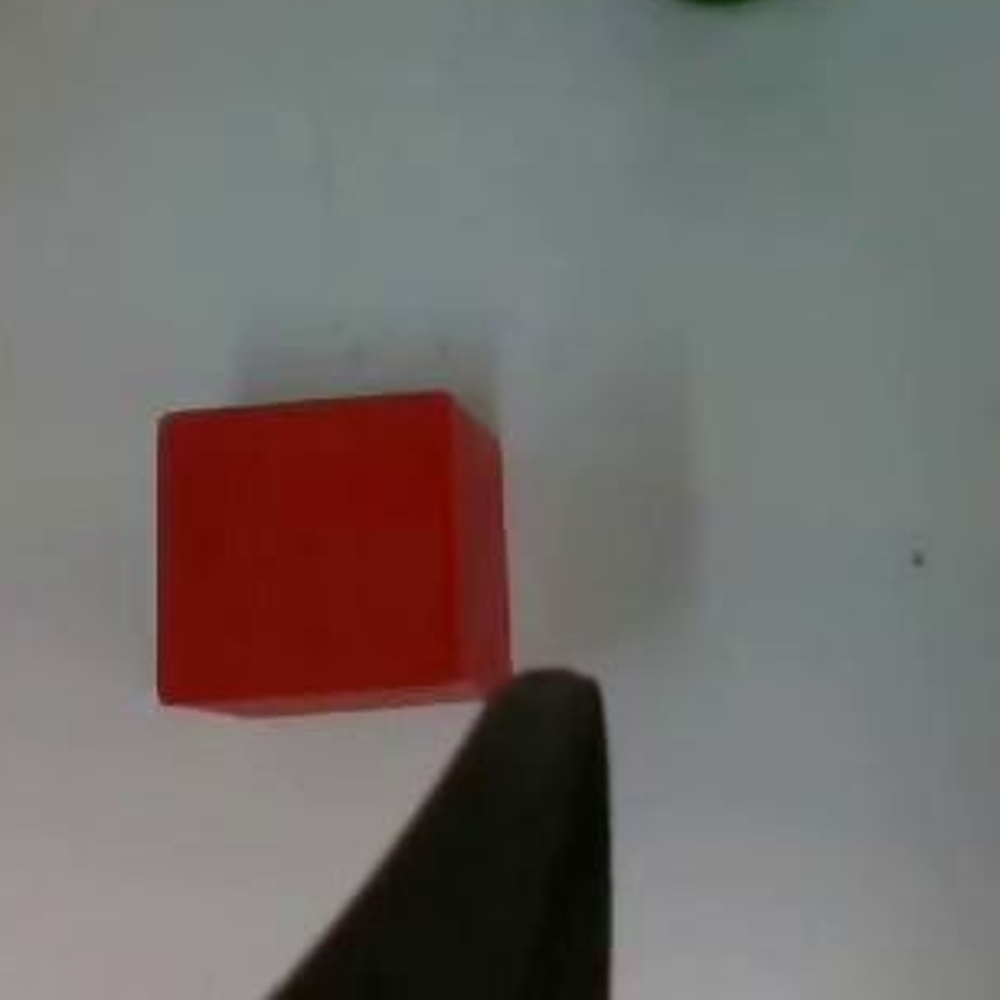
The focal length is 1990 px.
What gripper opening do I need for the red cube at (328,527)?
about 6.0 centimeters
